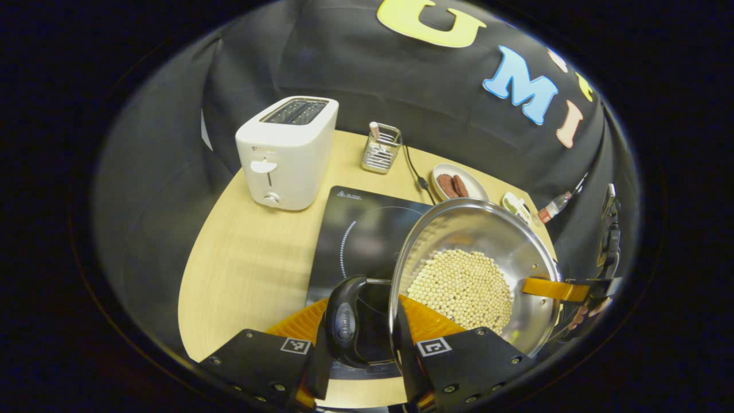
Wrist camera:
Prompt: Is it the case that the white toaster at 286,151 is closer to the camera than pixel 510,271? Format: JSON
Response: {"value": true}

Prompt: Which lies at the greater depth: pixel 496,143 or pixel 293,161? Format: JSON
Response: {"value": "pixel 496,143"}

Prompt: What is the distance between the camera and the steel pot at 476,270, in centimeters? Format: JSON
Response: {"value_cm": 21.4}

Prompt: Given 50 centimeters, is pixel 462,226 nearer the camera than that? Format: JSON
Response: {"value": true}

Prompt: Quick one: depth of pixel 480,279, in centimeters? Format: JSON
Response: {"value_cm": 20.6}

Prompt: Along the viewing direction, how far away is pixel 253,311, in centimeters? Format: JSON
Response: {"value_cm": 15.5}

